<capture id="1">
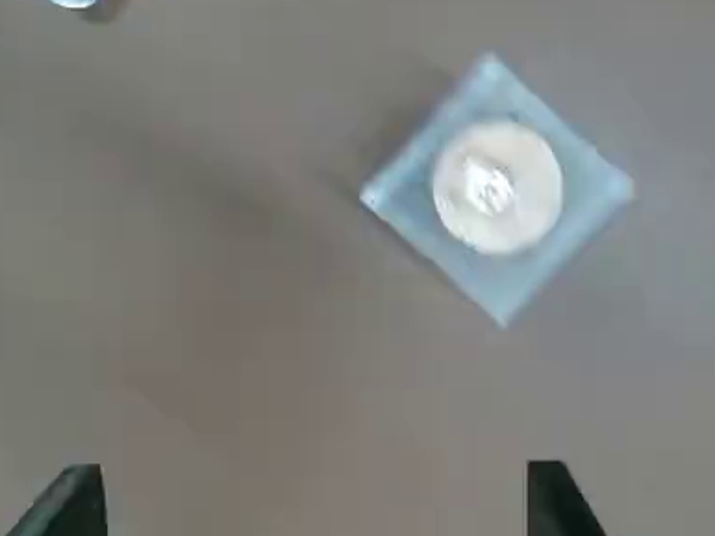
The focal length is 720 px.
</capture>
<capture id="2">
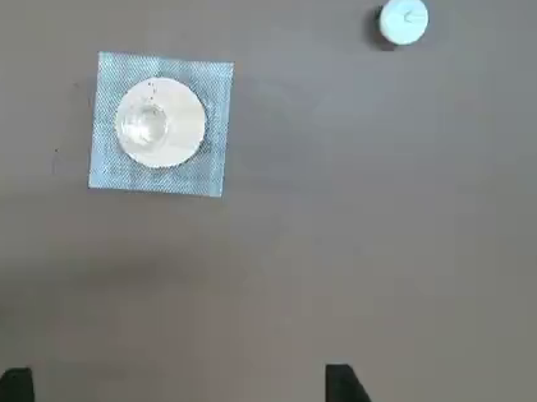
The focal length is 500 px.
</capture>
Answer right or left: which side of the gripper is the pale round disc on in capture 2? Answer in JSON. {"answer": "left"}
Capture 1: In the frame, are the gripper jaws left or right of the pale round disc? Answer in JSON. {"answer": "left"}
